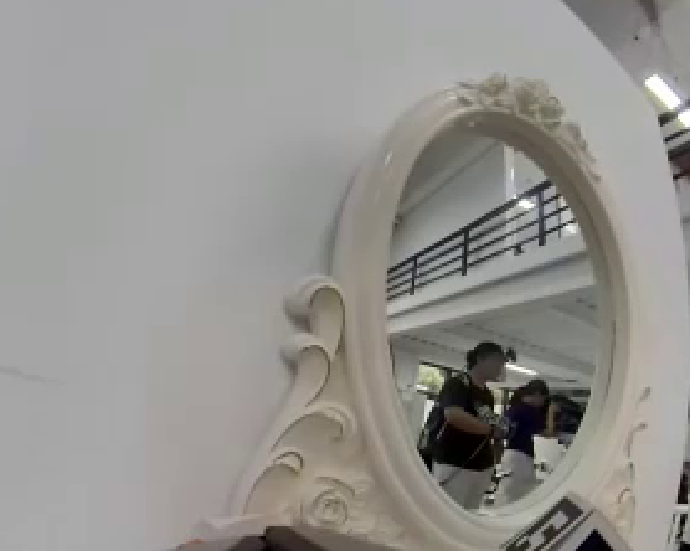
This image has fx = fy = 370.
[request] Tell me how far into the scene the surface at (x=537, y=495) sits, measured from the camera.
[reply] Approximately 18.3 in
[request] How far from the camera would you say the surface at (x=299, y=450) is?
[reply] Approximately 13.6 in
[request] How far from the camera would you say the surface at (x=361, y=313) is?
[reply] Approximately 15.5 in
